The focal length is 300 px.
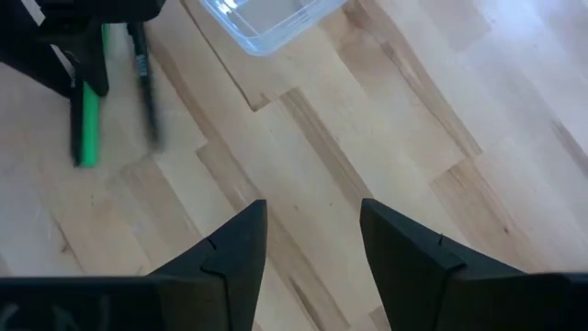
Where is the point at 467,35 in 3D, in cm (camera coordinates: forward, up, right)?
(26.3, 11.4, 15.4)

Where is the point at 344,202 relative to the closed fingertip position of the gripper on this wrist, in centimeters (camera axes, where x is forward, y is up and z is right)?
(13.4, -1.2, 3.1)

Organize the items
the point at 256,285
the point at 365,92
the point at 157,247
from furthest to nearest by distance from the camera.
the point at 365,92 > the point at 157,247 > the point at 256,285

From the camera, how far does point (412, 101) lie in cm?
25.4

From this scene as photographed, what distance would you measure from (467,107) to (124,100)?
11.32 inches

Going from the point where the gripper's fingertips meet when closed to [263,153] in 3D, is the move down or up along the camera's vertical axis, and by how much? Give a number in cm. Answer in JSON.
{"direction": "up", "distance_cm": 2.8}

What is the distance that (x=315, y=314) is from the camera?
0.763 feet

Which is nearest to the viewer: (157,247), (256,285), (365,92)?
(256,285)

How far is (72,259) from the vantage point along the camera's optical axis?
230 mm

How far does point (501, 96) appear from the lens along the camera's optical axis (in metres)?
0.258

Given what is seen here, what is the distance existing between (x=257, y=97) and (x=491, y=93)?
201 millimetres

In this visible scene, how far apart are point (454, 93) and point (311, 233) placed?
0.560ft

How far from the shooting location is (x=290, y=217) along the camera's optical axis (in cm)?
24.0

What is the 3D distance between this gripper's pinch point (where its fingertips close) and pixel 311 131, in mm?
146

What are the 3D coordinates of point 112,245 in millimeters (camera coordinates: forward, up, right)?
(232, -62, -140)

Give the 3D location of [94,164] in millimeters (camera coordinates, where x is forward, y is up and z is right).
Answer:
(238, 1, -159)

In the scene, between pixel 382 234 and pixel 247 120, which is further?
pixel 247 120

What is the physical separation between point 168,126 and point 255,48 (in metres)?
0.098

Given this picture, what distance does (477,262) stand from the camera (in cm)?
6.3

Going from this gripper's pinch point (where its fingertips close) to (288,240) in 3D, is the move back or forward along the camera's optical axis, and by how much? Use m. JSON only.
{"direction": "forward", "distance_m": 0.129}

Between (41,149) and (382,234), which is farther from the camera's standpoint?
(41,149)

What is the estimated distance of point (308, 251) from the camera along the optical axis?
23.8 cm

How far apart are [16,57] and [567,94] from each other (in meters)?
0.432

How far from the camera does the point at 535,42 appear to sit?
26.4 cm

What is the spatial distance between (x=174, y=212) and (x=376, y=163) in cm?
16.7

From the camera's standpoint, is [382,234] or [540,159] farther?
[540,159]

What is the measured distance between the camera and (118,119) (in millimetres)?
243
